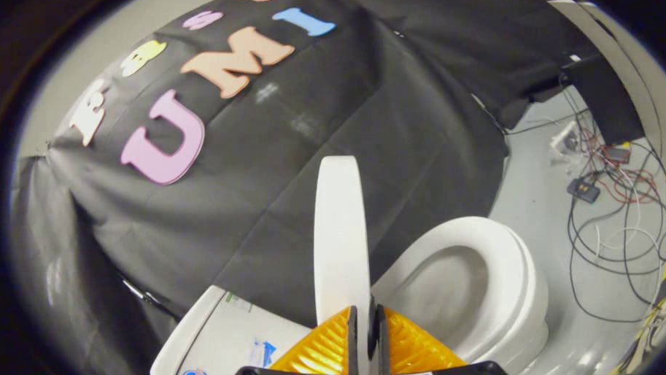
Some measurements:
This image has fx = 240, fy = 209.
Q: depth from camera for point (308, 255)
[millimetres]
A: Depth: 684 millimetres.
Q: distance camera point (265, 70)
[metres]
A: Somewhere near 0.703 metres.
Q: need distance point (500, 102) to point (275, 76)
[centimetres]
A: It's about 96.1 centimetres.
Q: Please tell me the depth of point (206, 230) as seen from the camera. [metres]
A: Approximately 0.626 metres.
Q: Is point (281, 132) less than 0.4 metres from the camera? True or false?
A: false
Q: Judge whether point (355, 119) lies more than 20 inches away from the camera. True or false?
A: true
